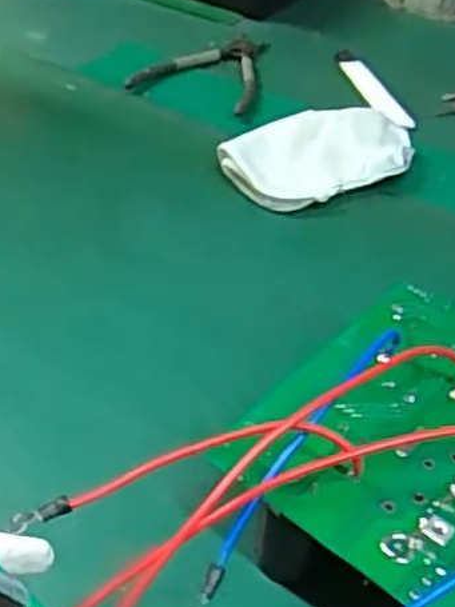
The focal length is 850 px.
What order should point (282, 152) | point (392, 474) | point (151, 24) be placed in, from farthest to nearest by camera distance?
point (151, 24), point (282, 152), point (392, 474)

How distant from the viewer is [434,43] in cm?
82.5

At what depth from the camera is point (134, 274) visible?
535mm

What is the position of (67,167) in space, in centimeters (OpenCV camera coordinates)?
(-12.1, -10.2, 63.4)

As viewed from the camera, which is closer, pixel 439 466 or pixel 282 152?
pixel 439 466

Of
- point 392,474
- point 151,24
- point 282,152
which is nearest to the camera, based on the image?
point 392,474

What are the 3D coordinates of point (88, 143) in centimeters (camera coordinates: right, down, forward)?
(-10.9, -12.4, 65.7)

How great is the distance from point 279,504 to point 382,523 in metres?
0.04

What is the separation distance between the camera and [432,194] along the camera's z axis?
2.031ft

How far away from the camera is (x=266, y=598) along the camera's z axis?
375 mm

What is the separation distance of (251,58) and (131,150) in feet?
0.55

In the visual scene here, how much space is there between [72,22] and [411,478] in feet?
2.03

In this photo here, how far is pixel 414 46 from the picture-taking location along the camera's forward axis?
82.8cm

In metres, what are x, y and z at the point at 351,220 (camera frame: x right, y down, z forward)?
(0.083, -0.056, 0.592)

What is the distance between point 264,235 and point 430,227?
11.1 centimetres

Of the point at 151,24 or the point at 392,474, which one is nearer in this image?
the point at 392,474

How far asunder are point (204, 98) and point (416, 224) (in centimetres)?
21.9

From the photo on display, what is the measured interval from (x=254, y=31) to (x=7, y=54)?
0.23 metres

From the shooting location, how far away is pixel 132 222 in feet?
1.90

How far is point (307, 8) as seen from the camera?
0.86 metres

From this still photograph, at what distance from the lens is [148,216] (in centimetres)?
58.5

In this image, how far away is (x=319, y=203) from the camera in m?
0.59
